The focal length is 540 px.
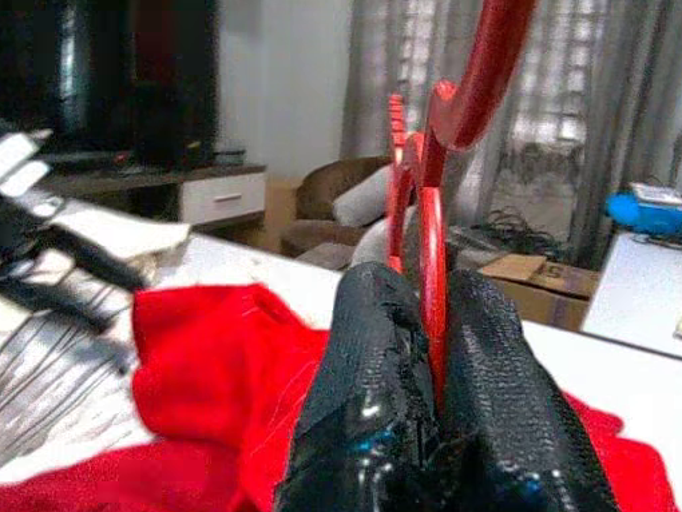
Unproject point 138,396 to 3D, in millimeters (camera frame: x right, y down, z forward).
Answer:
(-131, 91, 362)

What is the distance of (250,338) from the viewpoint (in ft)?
1.211

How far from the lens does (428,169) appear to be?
9.8cm

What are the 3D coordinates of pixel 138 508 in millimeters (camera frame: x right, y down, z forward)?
(-111, 139, 308)

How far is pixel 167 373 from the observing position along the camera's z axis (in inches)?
14.28

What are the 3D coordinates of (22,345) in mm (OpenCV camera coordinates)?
(-227, 64, 403)

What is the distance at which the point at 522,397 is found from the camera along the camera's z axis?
63 mm

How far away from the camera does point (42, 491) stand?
12.69 inches

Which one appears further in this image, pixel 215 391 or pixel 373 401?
pixel 215 391

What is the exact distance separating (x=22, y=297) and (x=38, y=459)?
0.109m

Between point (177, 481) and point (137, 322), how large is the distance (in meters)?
0.116

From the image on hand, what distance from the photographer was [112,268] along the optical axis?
1.325ft

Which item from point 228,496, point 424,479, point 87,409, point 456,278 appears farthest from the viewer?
point 87,409

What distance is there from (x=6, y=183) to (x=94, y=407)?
0.167 metres

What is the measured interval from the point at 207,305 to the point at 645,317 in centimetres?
73.4

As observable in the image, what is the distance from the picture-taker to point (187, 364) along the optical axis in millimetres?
364

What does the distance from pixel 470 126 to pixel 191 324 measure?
350mm

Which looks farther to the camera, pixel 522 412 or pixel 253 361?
pixel 253 361

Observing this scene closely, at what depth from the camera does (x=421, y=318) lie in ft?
0.263

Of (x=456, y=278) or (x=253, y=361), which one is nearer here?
(x=456, y=278)

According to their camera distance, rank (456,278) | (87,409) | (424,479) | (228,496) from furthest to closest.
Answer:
(87,409), (228,496), (456,278), (424,479)

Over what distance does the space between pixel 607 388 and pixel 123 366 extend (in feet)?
1.715

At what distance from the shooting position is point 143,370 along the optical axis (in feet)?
1.202
